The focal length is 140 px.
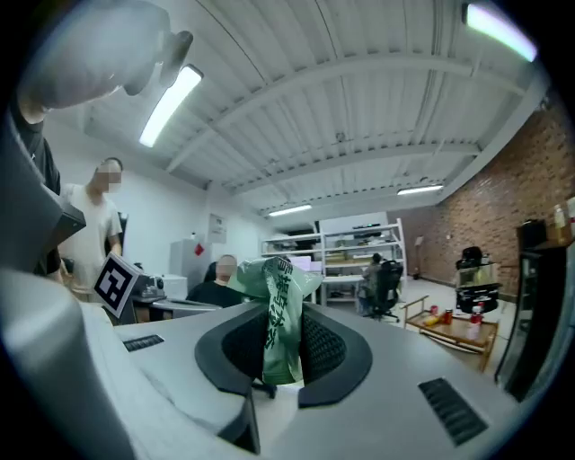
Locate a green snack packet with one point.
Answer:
[280,314]

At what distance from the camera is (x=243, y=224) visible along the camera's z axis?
199.47 inches

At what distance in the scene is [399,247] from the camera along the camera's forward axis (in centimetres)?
392.4

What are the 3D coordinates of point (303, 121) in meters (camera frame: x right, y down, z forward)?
(0.381, -2.073, 2.126)

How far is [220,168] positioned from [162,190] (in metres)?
1.634

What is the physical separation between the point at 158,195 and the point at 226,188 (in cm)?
224.6

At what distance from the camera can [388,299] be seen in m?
2.510

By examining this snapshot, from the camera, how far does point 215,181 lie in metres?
3.893

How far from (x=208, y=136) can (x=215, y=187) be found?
6.583 ft

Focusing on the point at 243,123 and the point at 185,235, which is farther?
the point at 185,235

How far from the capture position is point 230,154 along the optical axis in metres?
2.940

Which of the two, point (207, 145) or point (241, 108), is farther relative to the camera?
point (207, 145)

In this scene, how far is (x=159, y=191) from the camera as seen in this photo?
8.011 feet

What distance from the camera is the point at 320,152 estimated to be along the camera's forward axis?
2.930 m

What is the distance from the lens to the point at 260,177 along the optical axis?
13.012 ft

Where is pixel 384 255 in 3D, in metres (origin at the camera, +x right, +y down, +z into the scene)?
(3.680, 0.864, 4.180)

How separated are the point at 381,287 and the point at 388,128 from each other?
134.42 inches
